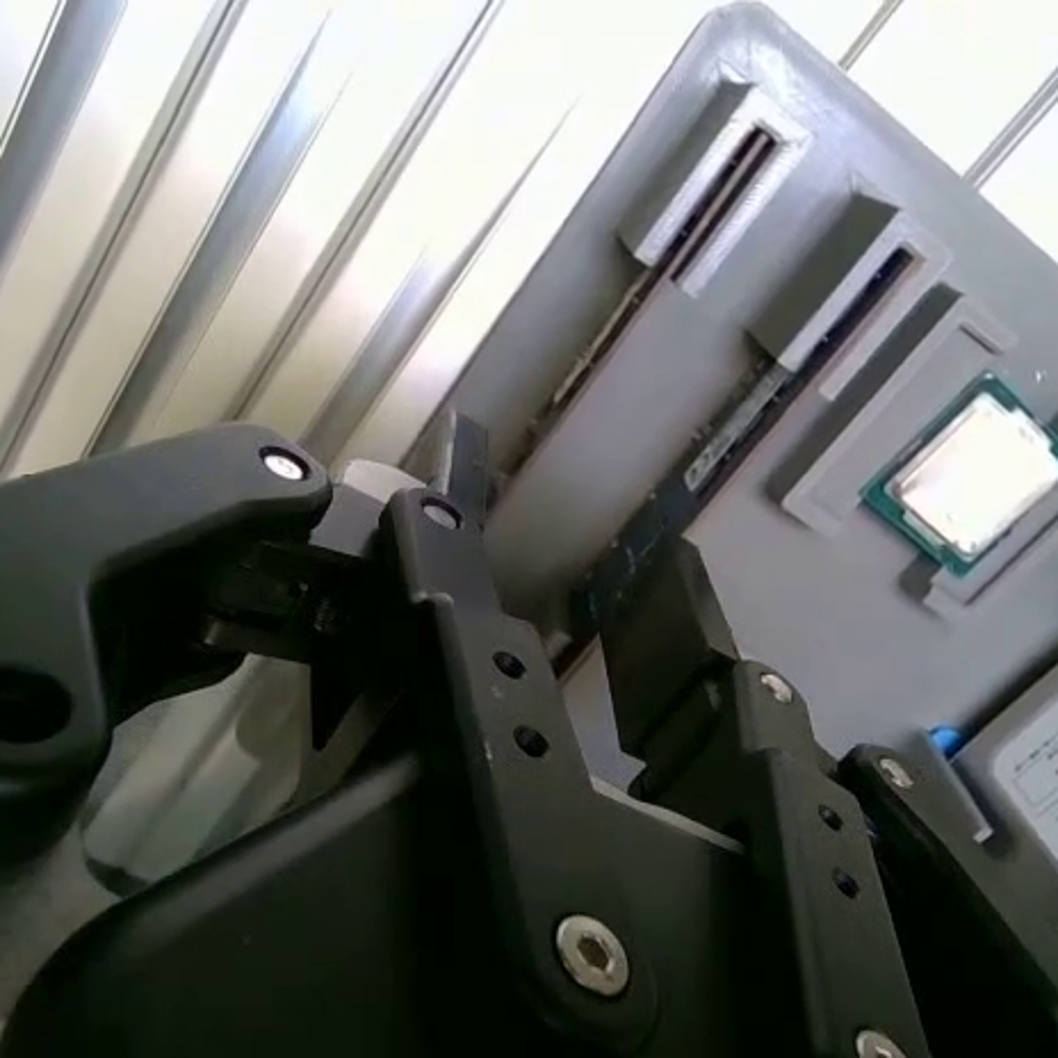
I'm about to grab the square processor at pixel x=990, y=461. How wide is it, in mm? 36 millimetres.
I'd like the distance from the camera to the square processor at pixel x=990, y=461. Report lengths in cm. 20 centimetres.
